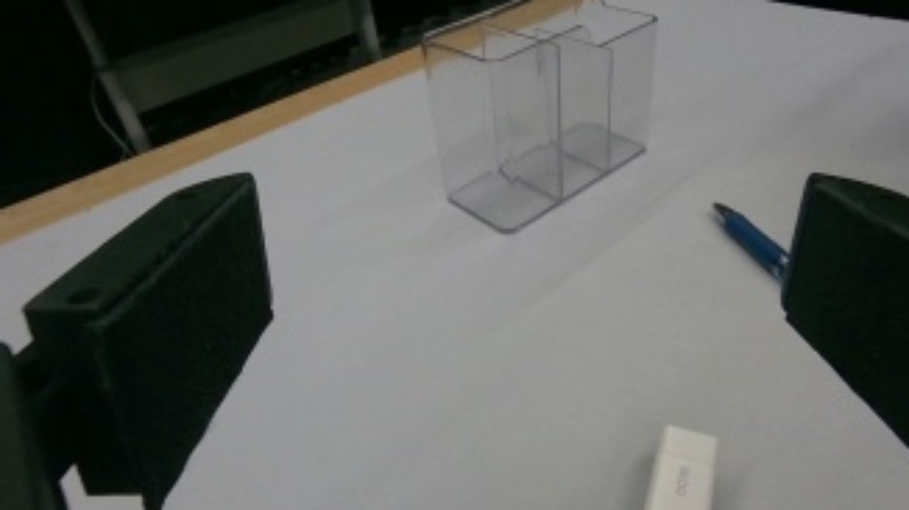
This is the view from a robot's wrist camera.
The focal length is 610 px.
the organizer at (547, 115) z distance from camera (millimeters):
318
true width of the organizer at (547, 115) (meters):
0.13
